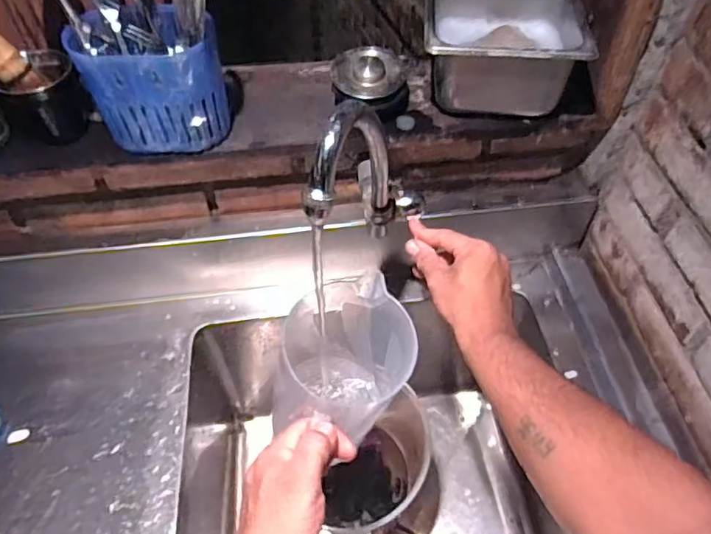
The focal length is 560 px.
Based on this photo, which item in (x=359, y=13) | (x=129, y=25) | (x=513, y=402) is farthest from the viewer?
(x=359, y=13)

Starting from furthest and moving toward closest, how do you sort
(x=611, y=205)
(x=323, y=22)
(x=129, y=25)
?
(x=323, y=22), (x=611, y=205), (x=129, y=25)

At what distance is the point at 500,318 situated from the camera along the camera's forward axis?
0.512m

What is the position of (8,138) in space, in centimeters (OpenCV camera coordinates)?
(-37.4, -14.0, 60.9)

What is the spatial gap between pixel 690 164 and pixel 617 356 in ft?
0.835

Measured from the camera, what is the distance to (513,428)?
43.1cm

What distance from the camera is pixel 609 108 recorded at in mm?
624

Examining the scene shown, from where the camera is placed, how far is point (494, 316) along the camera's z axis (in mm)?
509

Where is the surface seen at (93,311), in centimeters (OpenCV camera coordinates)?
(-35.5, 5.9, 78.2)

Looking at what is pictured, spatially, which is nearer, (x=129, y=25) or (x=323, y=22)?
(x=129, y=25)

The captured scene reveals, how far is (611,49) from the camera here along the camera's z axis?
23.13 inches

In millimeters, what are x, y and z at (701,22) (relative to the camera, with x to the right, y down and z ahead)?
(330, -233, 506)

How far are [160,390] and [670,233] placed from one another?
615 millimetres

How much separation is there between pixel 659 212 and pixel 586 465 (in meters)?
0.361

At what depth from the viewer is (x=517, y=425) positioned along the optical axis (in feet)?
1.404

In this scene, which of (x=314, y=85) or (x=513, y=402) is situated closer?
(x=513, y=402)

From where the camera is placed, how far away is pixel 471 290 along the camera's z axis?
518 mm

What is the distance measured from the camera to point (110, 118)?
56.3cm

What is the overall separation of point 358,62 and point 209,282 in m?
0.351

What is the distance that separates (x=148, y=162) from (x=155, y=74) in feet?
0.394

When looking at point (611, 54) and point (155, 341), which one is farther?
point (155, 341)

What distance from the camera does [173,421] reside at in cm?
67.3

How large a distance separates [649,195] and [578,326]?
0.192 metres
